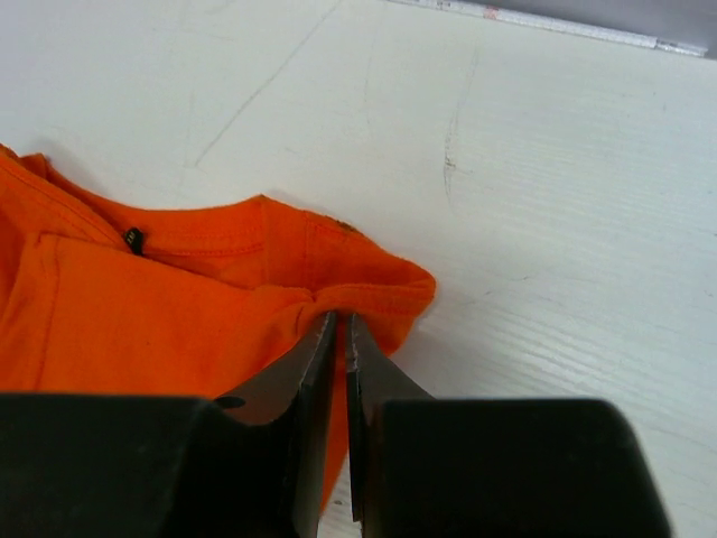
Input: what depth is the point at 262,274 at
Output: 188 mm
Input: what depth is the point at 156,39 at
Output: 225 mm
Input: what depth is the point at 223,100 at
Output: 212 mm
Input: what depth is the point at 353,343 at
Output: 124 mm
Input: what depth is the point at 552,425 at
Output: 34 mm
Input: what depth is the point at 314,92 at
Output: 201 mm
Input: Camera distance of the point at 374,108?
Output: 194 mm
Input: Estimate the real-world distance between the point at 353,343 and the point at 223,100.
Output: 151 mm
